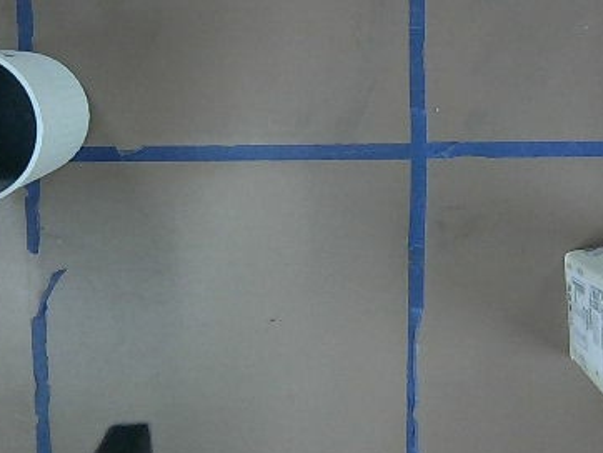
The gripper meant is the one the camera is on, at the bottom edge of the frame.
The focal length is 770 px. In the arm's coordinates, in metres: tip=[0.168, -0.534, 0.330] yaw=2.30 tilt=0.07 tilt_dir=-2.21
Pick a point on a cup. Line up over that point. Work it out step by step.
Cup: pixel (9, 110)
Where the gripper would land: (353, 223)
Error right in the picture: about -0.215 m
Error up in the picture: about 0.076 m
Picture right, in the arm's axes = (cos(yaw), sin(yaw)) = (cos(2.30), sin(2.30)) = (-0.666, 0.746)
Picture up, in the arm's axes = (-sin(yaw), cos(yaw)) = (-0.746, -0.666)
Move = error right * picture right + error up * picture up = -0.215 * (-0.666, 0.746) + 0.076 * (-0.746, -0.666) = (0.086, -0.211) m
New position = tip + move = (0.168, -0.534) + (0.086, -0.211) = (0.254, -0.745) m
Length of the move = sqrt(0.086^2 + (-0.211)^2) = 0.228 m
Lined up before moving (within 0.02 m)? 0.228 >= 0.02, so no
